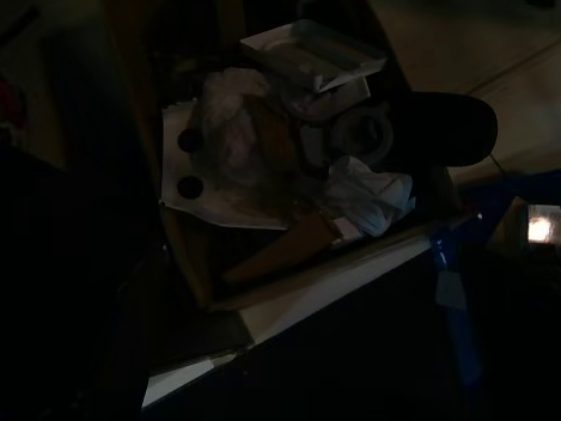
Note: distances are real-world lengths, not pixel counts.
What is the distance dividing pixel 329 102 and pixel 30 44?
0.551 m

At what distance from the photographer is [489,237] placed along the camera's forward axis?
1.959ft

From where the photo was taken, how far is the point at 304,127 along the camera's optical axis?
0.490 metres

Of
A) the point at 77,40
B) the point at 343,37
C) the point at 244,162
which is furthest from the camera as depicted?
the point at 77,40

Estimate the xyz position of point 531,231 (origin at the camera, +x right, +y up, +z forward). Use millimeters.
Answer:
(297, -25, 569)

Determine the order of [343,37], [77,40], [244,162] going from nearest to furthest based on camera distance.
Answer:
[244,162] < [343,37] < [77,40]

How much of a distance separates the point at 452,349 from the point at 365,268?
14.6 cm

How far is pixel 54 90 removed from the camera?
0.755 m

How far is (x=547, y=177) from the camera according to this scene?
56.2cm

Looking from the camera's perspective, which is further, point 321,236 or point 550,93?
point 550,93

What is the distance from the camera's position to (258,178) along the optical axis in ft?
1.612

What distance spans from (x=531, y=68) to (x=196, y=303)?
1.750ft

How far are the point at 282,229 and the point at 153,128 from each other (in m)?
0.185

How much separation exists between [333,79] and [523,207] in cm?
28.7

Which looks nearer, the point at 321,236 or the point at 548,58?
the point at 321,236

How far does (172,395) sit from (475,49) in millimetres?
627

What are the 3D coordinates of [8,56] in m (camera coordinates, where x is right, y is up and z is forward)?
(-0.442, 0.249, 0.784)

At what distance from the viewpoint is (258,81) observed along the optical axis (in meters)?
0.544

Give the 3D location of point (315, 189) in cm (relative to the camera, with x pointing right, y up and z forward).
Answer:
(3.3, 2.0, 47.7)

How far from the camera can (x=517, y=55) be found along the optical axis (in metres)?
0.654

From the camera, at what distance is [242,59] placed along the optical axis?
23.36 inches

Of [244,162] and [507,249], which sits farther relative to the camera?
[507,249]

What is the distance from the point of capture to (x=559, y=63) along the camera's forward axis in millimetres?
642
